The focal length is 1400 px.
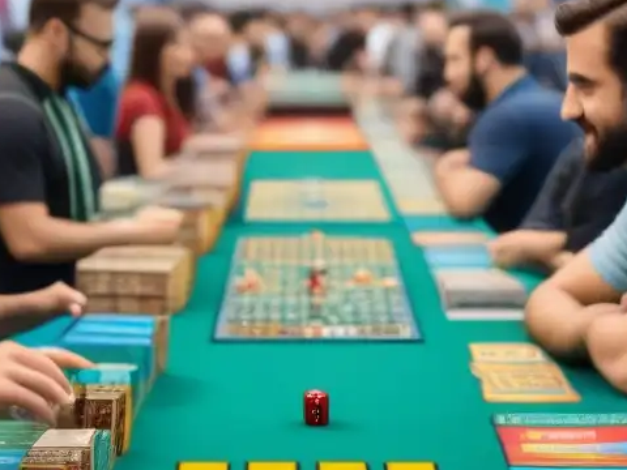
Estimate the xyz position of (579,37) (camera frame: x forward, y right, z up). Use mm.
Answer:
(2708, 514, 382)

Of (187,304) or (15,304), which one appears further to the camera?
(187,304)

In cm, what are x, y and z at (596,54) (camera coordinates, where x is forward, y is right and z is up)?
(266, 54, 34)

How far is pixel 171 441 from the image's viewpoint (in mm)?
2190

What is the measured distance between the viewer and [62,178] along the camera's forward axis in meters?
3.62

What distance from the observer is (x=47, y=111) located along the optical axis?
143 inches

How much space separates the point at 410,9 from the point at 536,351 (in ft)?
33.6

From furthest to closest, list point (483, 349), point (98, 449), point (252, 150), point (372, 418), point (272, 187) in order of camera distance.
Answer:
point (252, 150) > point (272, 187) > point (483, 349) > point (372, 418) > point (98, 449)

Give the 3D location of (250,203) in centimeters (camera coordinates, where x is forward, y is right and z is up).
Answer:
(494, -22, 11)

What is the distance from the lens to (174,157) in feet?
21.1

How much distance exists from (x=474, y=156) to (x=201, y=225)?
1.50 metres

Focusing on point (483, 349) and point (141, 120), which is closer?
point (483, 349)

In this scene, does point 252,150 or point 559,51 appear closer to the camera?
point 252,150

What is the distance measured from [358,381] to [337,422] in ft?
0.85

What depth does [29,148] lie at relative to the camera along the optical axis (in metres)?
3.45

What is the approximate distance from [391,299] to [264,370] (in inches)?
26.4

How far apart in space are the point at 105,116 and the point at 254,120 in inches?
54.4

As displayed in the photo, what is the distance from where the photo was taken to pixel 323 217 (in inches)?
181

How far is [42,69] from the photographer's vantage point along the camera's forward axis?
3762 millimetres

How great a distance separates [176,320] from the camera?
10.1 ft

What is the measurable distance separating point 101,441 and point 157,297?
1045 millimetres

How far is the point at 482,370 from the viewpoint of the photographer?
260cm

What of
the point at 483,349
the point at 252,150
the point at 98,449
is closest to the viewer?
the point at 98,449
